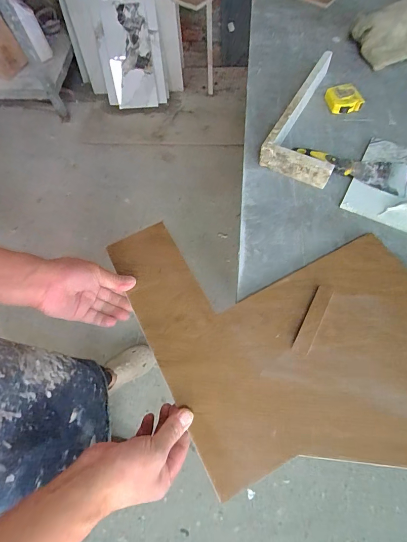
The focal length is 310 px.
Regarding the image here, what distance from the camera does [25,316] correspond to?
1220 mm

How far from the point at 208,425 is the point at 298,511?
0.857 m

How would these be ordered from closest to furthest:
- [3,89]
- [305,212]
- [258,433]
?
[258,433] → [305,212] → [3,89]

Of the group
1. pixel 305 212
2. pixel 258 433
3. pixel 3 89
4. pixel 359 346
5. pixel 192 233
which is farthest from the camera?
pixel 3 89

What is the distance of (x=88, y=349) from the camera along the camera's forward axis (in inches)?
47.14

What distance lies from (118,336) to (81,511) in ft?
3.133

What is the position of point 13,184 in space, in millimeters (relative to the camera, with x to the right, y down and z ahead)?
(-1071, -491, 1744)

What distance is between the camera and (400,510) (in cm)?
92.9

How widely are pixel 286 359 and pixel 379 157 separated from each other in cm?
38.8

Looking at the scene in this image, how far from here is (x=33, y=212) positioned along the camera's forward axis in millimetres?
1700

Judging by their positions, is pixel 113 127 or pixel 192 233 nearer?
pixel 192 233

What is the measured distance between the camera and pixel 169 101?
1755 mm

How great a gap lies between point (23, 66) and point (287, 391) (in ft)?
6.322

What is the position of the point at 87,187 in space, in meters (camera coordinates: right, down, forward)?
(-0.614, -0.440, 1.631)

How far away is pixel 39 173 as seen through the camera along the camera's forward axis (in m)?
1.703

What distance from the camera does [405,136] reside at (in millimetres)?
543

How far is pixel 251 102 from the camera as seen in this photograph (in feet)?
2.106

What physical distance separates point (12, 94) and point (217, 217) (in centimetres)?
129.2

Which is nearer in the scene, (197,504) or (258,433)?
(258,433)

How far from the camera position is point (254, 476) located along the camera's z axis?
341 millimetres

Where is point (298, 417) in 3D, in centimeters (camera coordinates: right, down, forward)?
(11.3, 17.3, 36.4)

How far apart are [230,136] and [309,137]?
43.83 inches

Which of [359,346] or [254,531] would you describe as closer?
[359,346]
